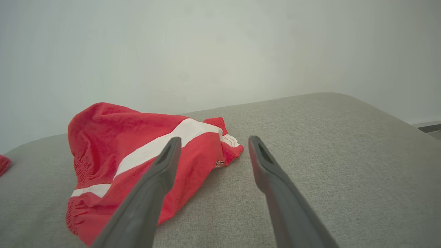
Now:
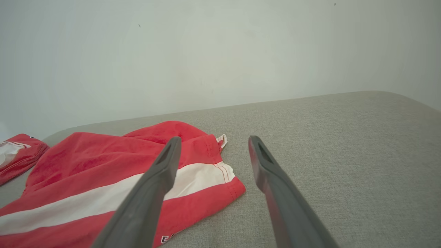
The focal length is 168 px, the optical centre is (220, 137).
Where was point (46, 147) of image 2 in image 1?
[8, 160]
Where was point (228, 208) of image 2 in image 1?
[186, 203]
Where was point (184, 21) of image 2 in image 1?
[150, 30]
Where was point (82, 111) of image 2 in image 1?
[47, 122]
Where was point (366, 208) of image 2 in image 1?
[301, 192]
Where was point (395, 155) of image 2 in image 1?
[330, 147]
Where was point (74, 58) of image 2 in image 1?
[36, 67]
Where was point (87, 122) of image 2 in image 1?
[52, 133]
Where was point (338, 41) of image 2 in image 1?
[293, 49]
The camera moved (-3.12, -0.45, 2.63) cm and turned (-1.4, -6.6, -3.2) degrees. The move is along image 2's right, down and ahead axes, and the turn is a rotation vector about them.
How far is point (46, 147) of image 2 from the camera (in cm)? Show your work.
Same point in image 1: (8, 160)
Lens distortion: too large to triangulate
Depth ~ 38.5 cm
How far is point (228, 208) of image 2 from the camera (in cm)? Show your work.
Same point in image 1: (186, 203)
Lens distortion: small
Without the rotation = (186, 203) rotated by (1.4, 6.6, 3.2) degrees = (203, 196)
Shift in x = 203 - 228 = -25 px
Pixels from centre = 203 - 220 = -17 px
Depth = (focal length * move right - pixels from centre * move ahead) / shift = (168 * (-3.12) - (-17) * 2.63) / (-25) = (-524.16 - (-44.71)) / (-25) = -479.45 / (-25) = 19.2 cm
